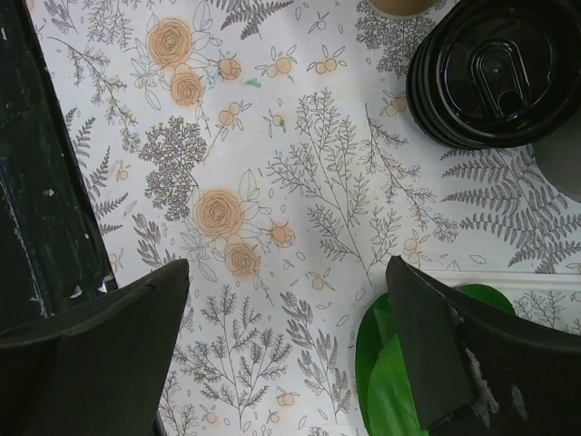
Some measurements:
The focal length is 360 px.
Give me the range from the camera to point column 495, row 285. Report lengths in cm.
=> Roughly 26.1 cm.
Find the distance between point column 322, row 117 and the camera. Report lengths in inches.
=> It's about 10.8 in away.
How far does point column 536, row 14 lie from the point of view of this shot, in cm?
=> It's 19.4 cm away.
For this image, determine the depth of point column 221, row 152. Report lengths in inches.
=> Approximately 11.4 in.
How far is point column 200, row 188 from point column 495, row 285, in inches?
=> About 9.4 in apart.
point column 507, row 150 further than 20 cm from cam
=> yes
